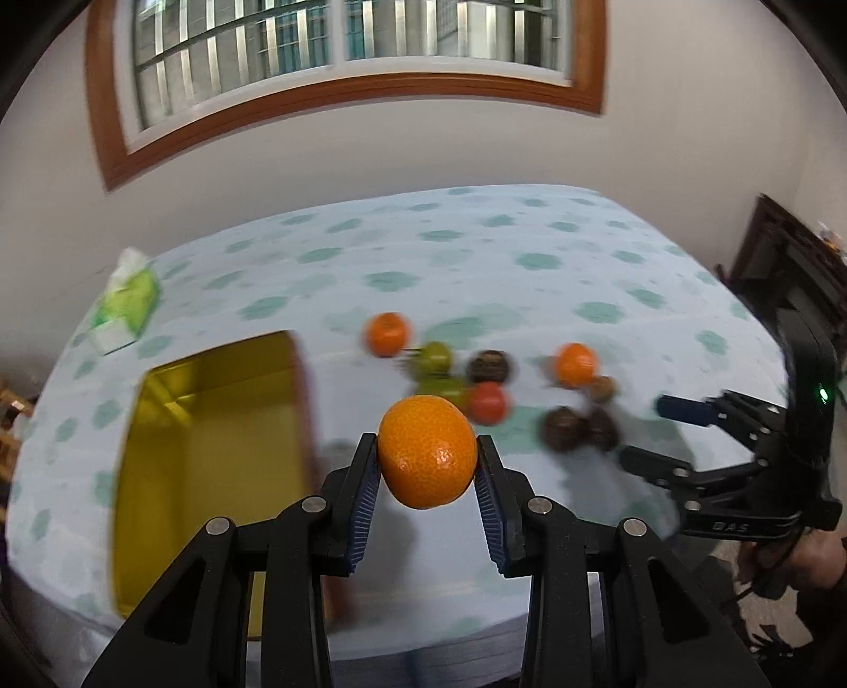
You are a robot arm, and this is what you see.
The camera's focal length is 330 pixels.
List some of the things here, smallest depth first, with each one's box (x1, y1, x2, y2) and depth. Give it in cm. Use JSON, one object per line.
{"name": "dark brown fruit", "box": [587, 408, 620, 452], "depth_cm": 21.2}
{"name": "dark brown fruit", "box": [540, 406, 587, 452], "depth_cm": 22.3}
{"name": "red tomato", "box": [466, 382, 511, 426], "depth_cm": 23.8}
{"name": "green fruit", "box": [416, 376, 466, 410], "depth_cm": 24.2}
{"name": "yellow rectangular box", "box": [113, 332, 315, 617], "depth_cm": 24.6}
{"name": "dark brown fruit", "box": [589, 376, 618, 404], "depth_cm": 24.8}
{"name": "green fruit", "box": [413, 341, 452, 379], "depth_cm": 26.2}
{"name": "dark brown fruit", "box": [466, 350, 510, 384], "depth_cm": 26.4}

